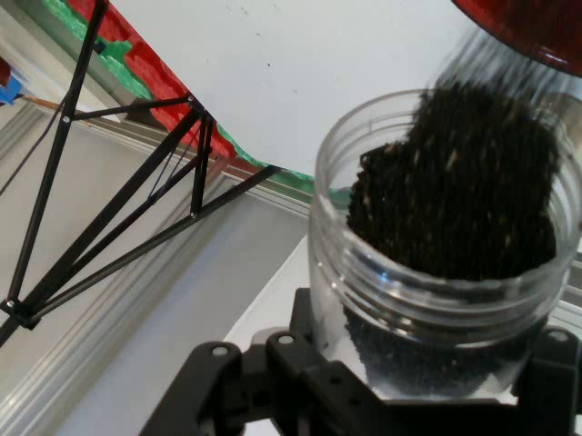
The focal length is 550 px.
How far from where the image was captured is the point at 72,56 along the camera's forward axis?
117.2 cm

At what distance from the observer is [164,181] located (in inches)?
48.12

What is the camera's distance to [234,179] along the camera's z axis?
43.68 inches

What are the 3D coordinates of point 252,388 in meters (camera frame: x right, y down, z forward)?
(-0.010, 0.042, 0.136)

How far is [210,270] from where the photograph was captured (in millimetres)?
1046

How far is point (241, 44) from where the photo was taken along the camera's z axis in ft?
1.76

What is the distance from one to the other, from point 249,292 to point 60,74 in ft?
2.44

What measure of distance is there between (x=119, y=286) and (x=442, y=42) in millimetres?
883

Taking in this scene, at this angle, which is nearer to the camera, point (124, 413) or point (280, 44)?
point (280, 44)

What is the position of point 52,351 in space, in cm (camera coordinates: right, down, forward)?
(-46.3, 26.1, 107.6)

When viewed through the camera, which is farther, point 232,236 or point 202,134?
point 232,236

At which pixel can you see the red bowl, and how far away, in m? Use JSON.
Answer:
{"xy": [536, 27], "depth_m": 0.219}

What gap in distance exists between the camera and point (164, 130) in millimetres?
1453

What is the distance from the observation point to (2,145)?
6.682 ft

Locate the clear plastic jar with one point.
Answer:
(446, 246)

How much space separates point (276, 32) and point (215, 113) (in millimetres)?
309

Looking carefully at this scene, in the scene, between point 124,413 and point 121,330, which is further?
point 121,330

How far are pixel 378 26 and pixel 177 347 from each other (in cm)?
73.1

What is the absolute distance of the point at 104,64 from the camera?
3.781 ft
